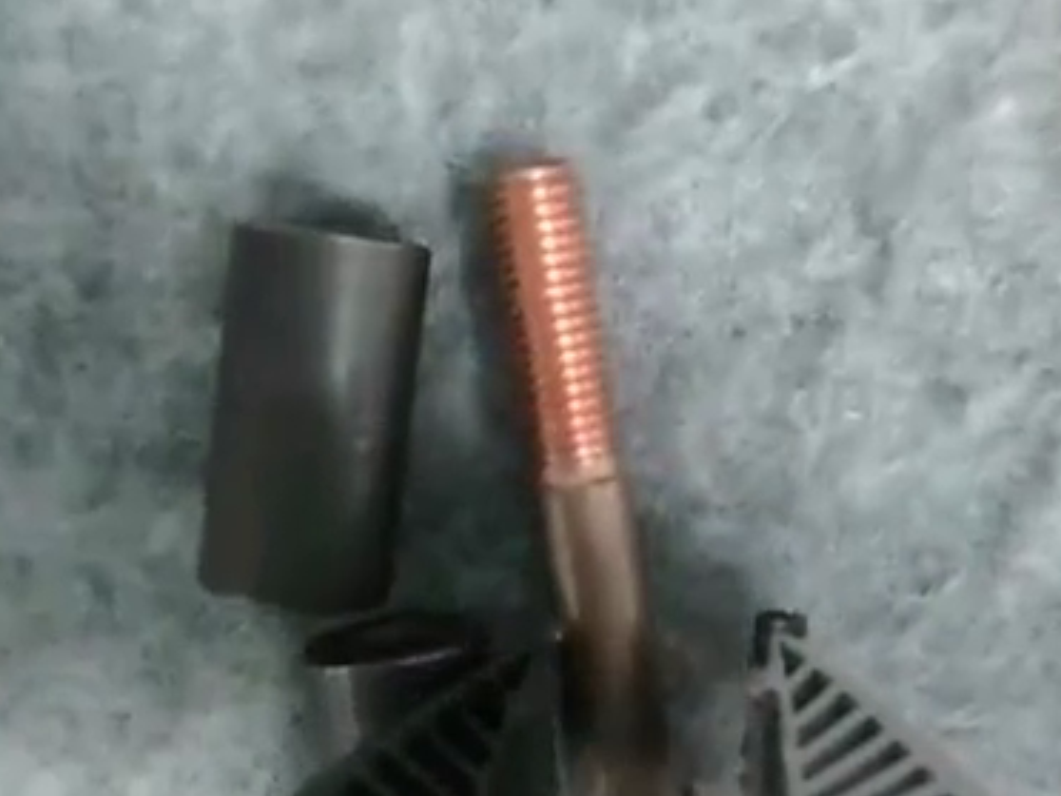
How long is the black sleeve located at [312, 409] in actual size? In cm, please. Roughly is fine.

Looks like 3 centimetres.

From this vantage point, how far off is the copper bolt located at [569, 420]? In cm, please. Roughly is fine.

The camera is 12 centimetres from the copper bolt located at [569, 420].

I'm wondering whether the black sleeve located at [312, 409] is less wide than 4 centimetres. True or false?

True

